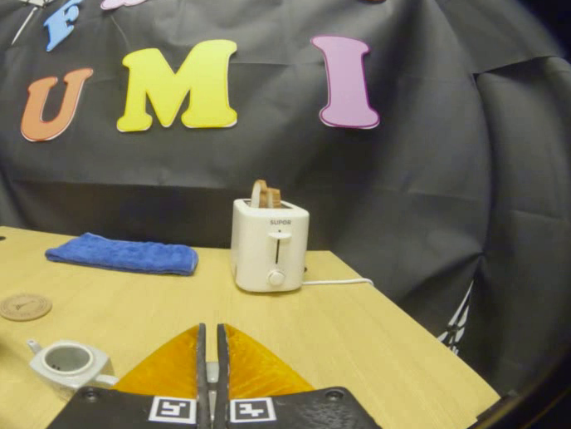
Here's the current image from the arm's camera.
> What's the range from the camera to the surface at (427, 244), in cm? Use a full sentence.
The camera is separated from the surface at (427, 244) by 64.9 cm.
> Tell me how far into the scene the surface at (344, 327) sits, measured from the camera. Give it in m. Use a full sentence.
The surface at (344, 327) sits 0.352 m from the camera.
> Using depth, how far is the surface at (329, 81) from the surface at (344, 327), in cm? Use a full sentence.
Between the surface at (329, 81) and the surface at (344, 327), the distance is 60.5 cm.
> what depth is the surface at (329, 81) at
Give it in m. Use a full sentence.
In this image, the depth of the surface at (329, 81) is roughly 0.587 m.
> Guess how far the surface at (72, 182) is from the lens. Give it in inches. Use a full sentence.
From the lens, the surface at (72, 182) is about 23.2 in away.
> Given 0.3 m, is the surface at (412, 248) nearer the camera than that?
no
